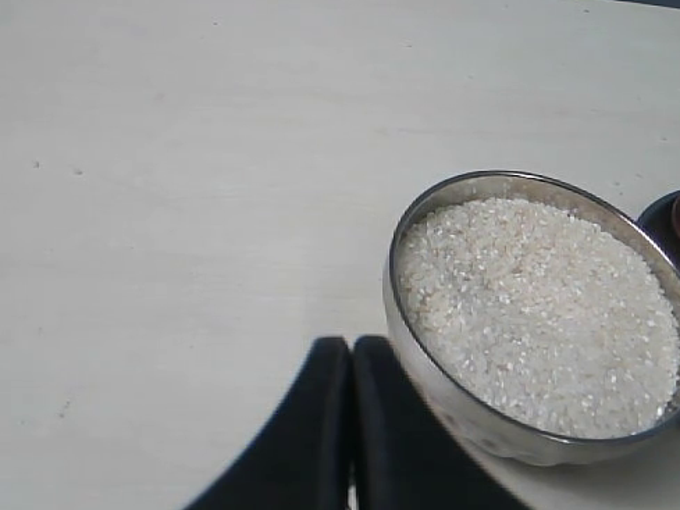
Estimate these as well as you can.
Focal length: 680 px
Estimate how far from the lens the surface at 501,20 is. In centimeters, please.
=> Around 52.4 centimeters.
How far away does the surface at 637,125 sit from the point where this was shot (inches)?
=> 18.5 inches.
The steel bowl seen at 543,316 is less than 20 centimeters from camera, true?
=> No
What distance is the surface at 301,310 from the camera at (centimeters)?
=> Close to 33.0 centimeters.
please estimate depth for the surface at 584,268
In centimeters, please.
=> Maybe 31.2 centimeters.
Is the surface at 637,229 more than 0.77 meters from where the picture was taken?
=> No
